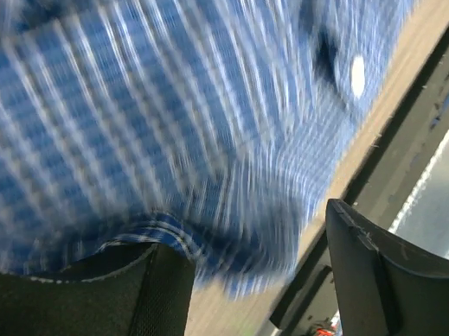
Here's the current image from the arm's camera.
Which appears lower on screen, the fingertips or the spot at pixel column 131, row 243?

The spot at pixel column 131, row 243.

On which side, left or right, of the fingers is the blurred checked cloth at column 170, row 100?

Left.

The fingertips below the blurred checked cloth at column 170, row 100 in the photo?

Yes.

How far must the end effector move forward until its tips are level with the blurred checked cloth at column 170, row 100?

Approximately 1.1cm.

